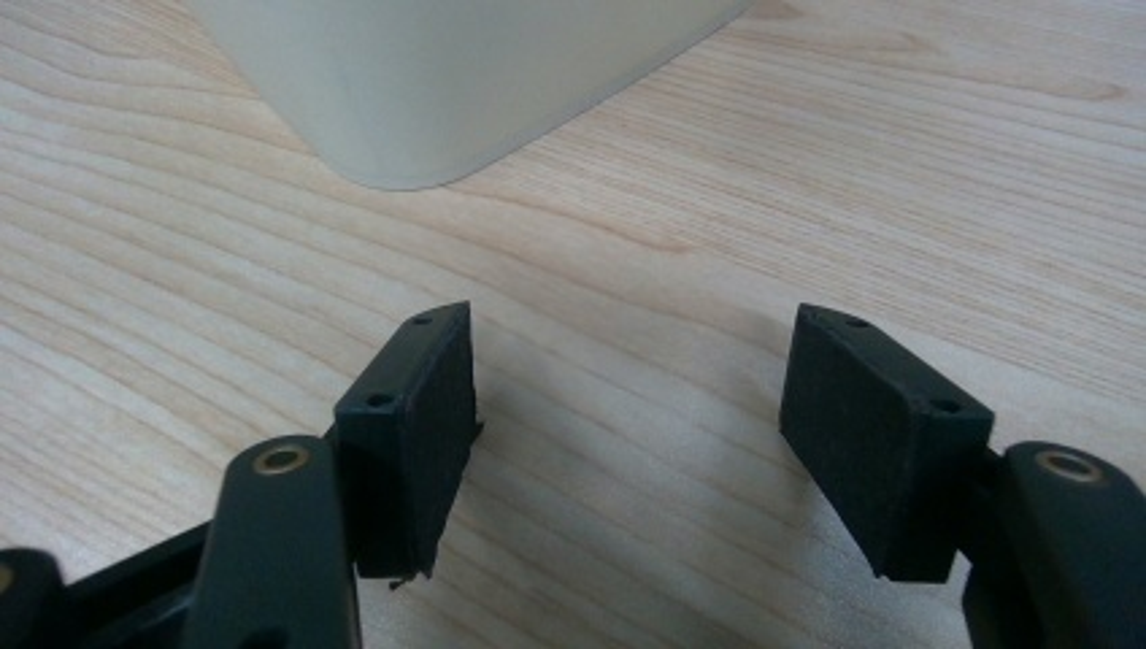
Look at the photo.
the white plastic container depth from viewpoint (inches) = 4.5
